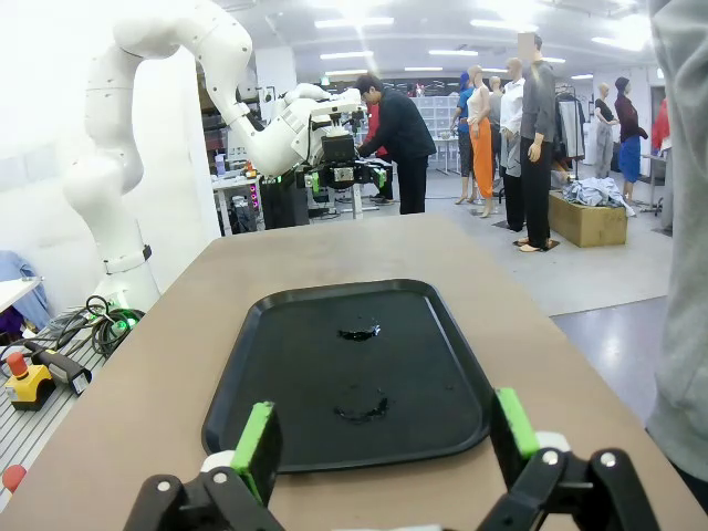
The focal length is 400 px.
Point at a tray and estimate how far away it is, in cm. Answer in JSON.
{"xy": [399, 395], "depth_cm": 36.7}
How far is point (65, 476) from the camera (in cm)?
27.3
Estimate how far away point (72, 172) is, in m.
0.612
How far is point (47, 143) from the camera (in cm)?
156.4
